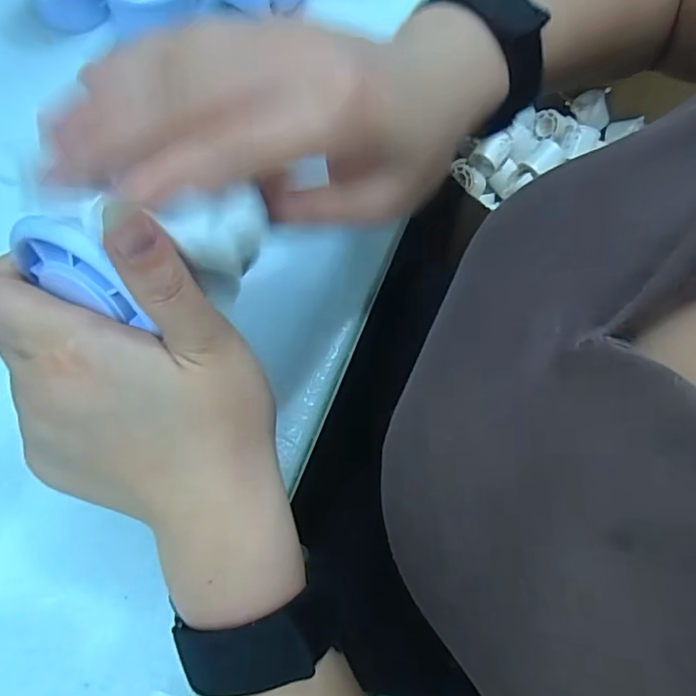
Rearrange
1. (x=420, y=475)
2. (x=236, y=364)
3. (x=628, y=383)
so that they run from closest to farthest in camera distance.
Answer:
(x=628, y=383)
(x=236, y=364)
(x=420, y=475)

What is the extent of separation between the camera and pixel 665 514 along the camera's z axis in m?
0.117

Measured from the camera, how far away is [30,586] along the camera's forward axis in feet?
0.783

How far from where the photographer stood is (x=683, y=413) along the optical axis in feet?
0.401

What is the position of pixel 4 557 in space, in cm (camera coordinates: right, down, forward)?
(-16.6, 10.2, 24.1)

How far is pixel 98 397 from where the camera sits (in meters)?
0.147

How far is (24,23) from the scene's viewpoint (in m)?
0.349

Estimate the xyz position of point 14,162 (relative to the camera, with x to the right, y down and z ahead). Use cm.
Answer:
(-20.9, -11.5, 32.2)

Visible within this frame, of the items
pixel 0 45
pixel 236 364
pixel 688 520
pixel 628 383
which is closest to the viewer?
pixel 688 520

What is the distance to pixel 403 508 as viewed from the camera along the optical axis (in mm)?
185

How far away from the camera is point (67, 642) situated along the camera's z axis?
231 mm

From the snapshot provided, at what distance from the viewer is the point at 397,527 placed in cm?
18.8

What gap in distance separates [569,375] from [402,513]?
0.076 metres

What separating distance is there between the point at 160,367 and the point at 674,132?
0.581 feet

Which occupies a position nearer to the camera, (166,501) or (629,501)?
(629,501)

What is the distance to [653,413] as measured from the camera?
4.99 inches

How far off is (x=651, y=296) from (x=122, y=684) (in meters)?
0.260

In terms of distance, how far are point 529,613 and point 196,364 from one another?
115 mm

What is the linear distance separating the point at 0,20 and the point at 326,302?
308 millimetres

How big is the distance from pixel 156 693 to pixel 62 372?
16.9 cm

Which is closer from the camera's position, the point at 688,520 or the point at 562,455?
the point at 688,520

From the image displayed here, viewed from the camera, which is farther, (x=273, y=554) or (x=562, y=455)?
(x=273, y=554)

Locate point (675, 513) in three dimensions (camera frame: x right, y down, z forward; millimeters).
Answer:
(72, 37, 116)
